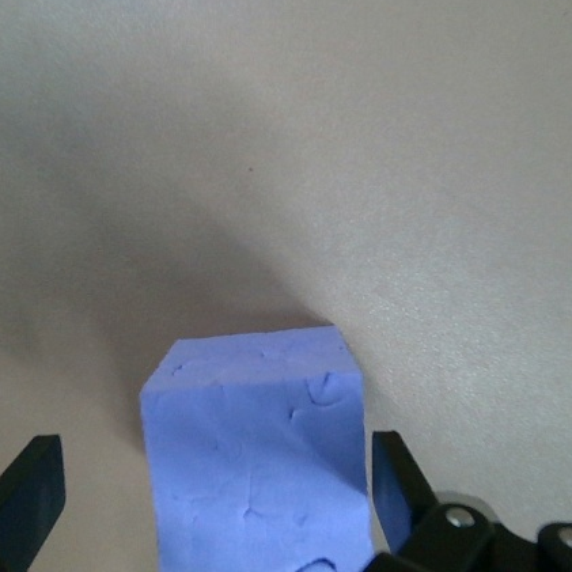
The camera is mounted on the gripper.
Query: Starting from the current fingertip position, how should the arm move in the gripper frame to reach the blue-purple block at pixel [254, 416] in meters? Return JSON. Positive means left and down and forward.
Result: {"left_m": -0.011, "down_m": -0.016, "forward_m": -0.019}
